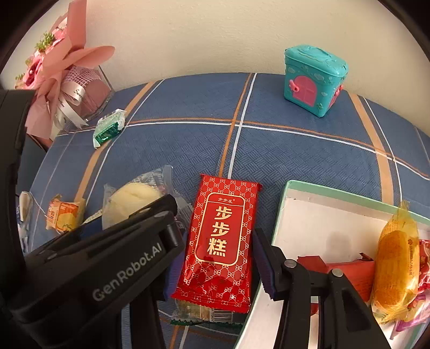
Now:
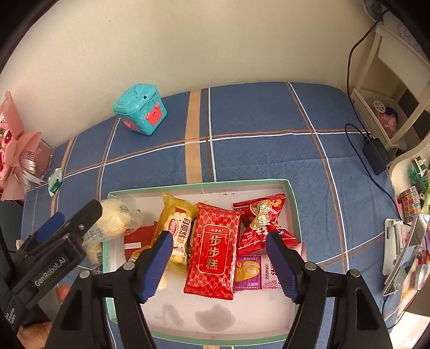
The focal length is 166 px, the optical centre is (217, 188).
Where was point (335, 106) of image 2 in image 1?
out of view
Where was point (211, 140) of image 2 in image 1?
[395, 161]
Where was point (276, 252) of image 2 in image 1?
on the gripper
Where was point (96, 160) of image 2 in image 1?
[218, 115]
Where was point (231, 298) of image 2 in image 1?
out of view
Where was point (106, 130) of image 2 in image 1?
[231, 82]
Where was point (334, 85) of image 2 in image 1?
out of view
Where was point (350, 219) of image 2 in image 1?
out of view
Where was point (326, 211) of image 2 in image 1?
out of view
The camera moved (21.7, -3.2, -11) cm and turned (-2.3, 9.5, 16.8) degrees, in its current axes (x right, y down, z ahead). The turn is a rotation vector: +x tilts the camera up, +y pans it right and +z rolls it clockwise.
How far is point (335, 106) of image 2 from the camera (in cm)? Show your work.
Match in image 1: out of view, so can't triangulate
Depth by eye ≈ 28.7 cm
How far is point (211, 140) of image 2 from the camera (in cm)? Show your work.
Match in image 1: (395, 161)
Lens distortion: too large to triangulate
Depth by eye ≈ 27.5 cm
